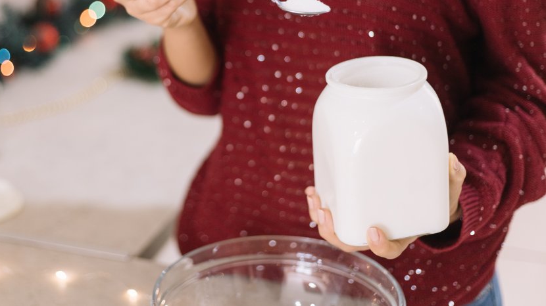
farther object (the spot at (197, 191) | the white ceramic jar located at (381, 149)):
The spot at (197, 191)
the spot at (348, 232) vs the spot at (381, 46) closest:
The spot at (348, 232)
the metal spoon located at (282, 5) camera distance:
104.3 cm
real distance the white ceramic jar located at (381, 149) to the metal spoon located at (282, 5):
18.8 cm
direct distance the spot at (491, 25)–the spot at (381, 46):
10.5 cm
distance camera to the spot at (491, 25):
108.0 cm
